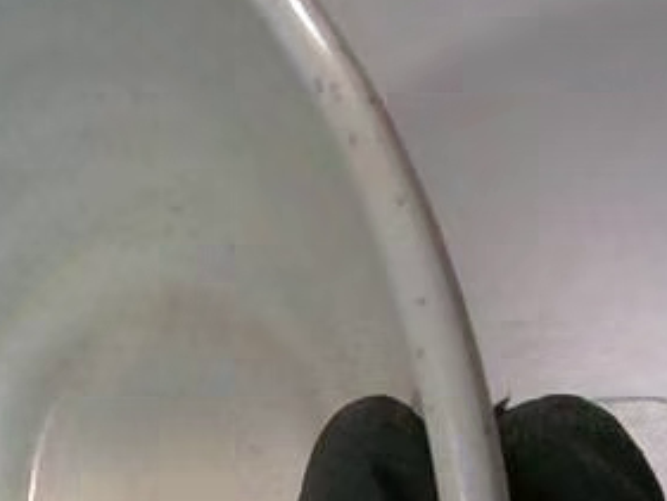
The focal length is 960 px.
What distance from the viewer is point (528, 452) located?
7.3 cm

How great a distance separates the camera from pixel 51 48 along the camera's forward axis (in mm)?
129

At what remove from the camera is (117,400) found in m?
0.146

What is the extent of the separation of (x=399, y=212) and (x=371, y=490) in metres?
0.021

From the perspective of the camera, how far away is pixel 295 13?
77 mm

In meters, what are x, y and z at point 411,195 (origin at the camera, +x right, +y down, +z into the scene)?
(0.006, -0.004, 0.072)

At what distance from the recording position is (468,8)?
251mm

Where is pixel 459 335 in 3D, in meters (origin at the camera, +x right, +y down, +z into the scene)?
(0.009, 0.006, 0.069)

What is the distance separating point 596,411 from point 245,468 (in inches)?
2.50

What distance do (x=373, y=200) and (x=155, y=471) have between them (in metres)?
0.081

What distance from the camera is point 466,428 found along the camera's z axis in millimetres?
67

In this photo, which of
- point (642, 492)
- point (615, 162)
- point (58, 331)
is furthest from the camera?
point (615, 162)

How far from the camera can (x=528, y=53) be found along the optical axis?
0.775 feet

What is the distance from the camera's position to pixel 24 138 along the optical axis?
142 millimetres

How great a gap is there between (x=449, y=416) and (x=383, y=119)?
23 millimetres

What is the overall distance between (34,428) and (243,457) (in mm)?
43

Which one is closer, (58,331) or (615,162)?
(58,331)

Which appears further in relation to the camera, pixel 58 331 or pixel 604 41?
pixel 604 41

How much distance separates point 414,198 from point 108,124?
72mm

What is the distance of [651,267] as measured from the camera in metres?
0.197

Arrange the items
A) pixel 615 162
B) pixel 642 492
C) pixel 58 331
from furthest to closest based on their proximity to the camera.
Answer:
pixel 615 162, pixel 58 331, pixel 642 492

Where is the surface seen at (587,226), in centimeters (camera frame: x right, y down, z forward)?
(5.5, -0.5, 20.8)

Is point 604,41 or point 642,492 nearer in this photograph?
point 642,492
